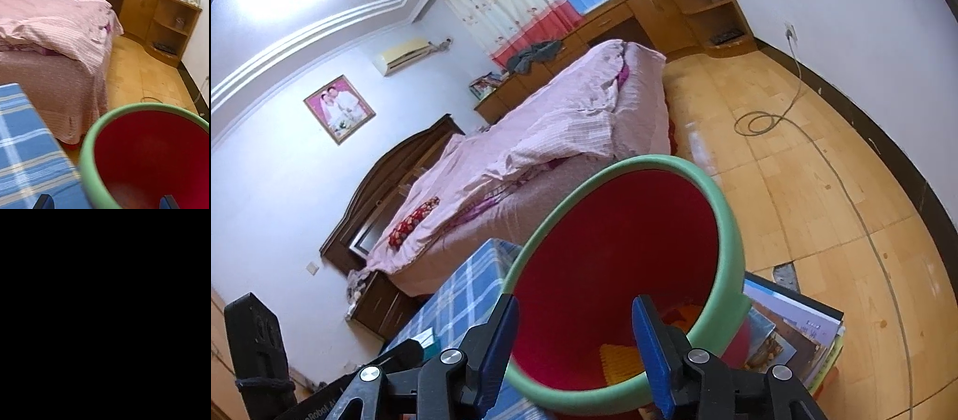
Q1. Can you measure the blue plaid cloth at (4, 138) to point (141, 185)? I need it in cm. Roughly is fine.
A1. 31

Q2. What's nearer the camera in this picture, point (141, 185) or the blue plaid cloth at (4, 138)?
A2. blue plaid cloth at (4, 138)

Q3. How far does point (152, 33) lie from the point of view of this shot? I need it in cm. Roughly is fine.
A3. 258

Q4. Point (4, 4) nearer to the lens than point (165, 77)?
A4. Yep

Q5. Could you check which is nearer to the camera, point (111, 71) or point (54, 147)?
A5. point (54, 147)

Q6. Estimate depth: point (136, 174). I need it in cm. Roughly is fine.
A6. 41

Q7. need distance point (4, 4) to point (111, 71)
I need it in cm. Roughly is fine.
A7. 110

